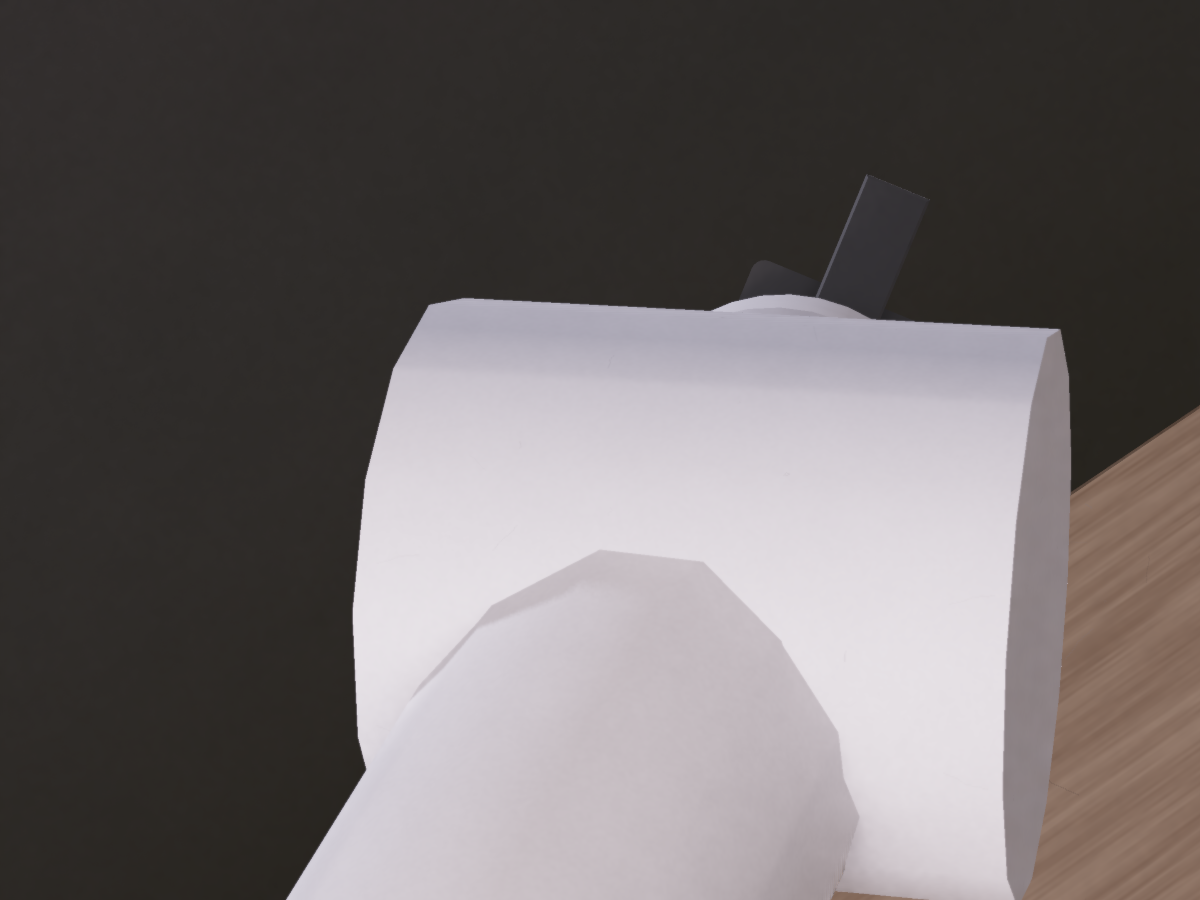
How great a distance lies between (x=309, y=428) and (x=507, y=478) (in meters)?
0.794

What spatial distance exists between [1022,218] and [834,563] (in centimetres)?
99.6

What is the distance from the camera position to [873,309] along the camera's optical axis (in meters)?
0.602

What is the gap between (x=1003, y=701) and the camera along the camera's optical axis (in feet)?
1.259

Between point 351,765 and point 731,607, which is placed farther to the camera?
point 351,765

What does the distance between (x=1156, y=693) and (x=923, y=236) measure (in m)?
0.396

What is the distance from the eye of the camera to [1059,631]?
44.6 centimetres

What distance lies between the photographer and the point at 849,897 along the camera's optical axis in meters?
0.950

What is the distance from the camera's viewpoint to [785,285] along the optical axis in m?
0.609

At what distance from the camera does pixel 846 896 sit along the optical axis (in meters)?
0.951

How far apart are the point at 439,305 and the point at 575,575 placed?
0.049 m

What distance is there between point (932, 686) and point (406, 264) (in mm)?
784

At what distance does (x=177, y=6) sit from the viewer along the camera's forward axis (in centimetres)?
100.9

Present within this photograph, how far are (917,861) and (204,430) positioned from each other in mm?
777

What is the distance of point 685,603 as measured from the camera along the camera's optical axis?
0.387 metres

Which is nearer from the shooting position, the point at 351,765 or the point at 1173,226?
the point at 351,765

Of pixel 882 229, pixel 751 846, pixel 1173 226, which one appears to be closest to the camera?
pixel 751 846

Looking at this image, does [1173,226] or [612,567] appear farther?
[1173,226]

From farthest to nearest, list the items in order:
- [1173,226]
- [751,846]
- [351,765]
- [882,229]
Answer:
[1173,226] > [351,765] > [882,229] > [751,846]

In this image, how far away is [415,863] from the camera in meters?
0.359

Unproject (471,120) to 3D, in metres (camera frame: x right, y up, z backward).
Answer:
(-0.044, 0.113, -1.124)

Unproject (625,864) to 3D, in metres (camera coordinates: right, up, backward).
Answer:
(0.003, -0.046, -0.361)

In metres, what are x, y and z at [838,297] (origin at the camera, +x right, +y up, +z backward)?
(0.044, 0.028, -0.602)
